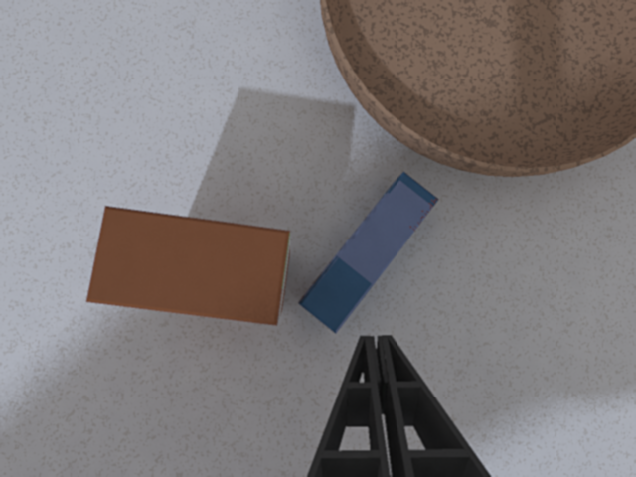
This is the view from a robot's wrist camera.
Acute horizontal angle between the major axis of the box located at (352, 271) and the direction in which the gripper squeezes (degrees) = 50
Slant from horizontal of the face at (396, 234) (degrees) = 0
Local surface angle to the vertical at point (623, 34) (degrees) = 37
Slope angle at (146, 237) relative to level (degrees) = 0
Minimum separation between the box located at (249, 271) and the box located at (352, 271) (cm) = 0.5
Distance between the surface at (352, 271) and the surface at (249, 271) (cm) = 5.4
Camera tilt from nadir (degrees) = 8
